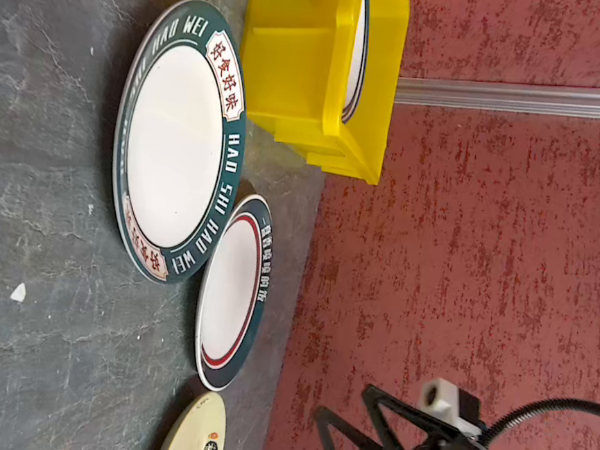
Question: How far away does point x=246, y=446 sit from the point where this was shot?
Answer: The range from the camera to point x=246, y=446 is 64.7 cm.

Question: Distance from camera: which is greater, point x=444, y=427 or point x=370, y=117?
Answer: Between point x=370, y=117 and point x=444, y=427, the one that lies farther from the camera is point x=370, y=117.

Question: Which one is farther, camera-wise: point x=446, y=386 or point x=191, y=282?
Answer: As for point x=446, y=386 and point x=191, y=282, the farther away is point x=446, y=386.

Question: What is the depth value of point x=511, y=53?
Answer: Point x=511, y=53 sits 79.7 cm from the camera.

